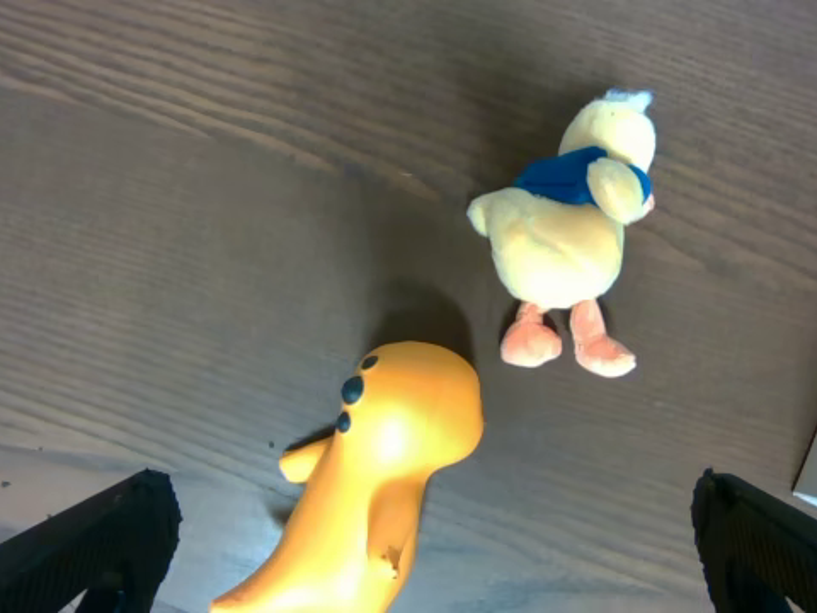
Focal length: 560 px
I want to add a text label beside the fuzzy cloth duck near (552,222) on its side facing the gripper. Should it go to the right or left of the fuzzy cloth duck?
left
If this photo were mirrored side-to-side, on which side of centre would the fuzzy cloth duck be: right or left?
left
